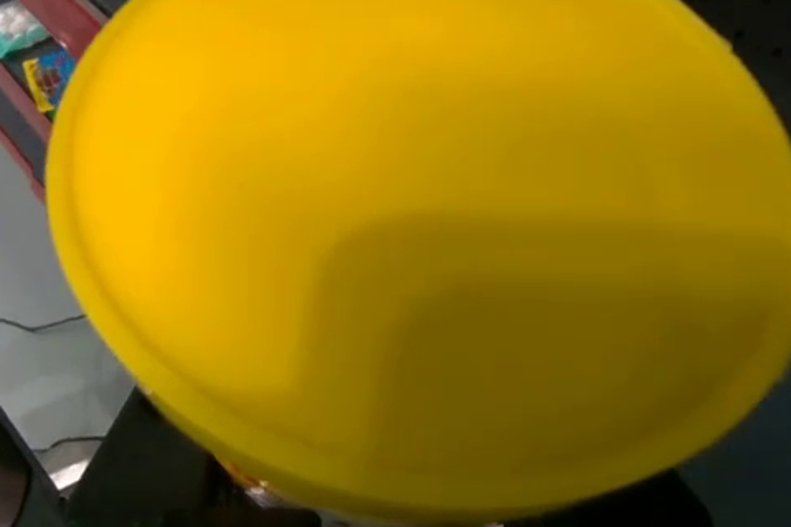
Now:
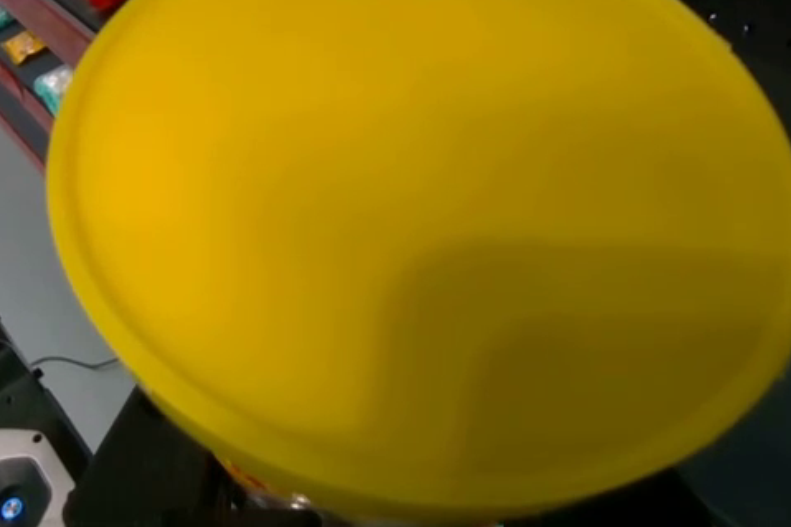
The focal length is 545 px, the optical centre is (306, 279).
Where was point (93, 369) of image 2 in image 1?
[31, 331]
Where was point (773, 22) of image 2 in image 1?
[763, 31]
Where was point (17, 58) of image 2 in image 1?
out of view
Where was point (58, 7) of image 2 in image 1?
out of view
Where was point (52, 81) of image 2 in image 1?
out of view
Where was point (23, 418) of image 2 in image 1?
out of view
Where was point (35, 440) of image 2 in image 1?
out of view
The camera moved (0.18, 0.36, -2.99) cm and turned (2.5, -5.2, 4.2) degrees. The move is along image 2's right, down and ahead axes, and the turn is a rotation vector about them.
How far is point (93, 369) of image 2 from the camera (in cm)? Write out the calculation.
Same point in image 1: (31, 331)
Lens distortion: small
Corrected for the turn = (31, 331) rotated by (-2.5, 5.2, -4.2) degrees = (94, 370)
Parallax in x = 94 - 93 = 1 px, too small to triangulate
Depth ≈ 130.3 cm
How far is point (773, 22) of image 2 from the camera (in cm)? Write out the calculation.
Same point in image 1: (763, 31)
Lens distortion: small
Corrected for the turn = (763, 31) rotated by (-2.5, 5.2, -4.2) degrees = (823, 3)
Parallax in x = 823 - 773 = 50 px
Pixels from centre = 823 - 306 = 517 px
Depth = (focal length × move right - pixels from centre × move ahead) / parallax = (545 × 0.18 - 517 × (-2.99)) / 50 = (98.1 - (-1545.83)) / 50 = 1643.93 / 50 = 32.9 cm
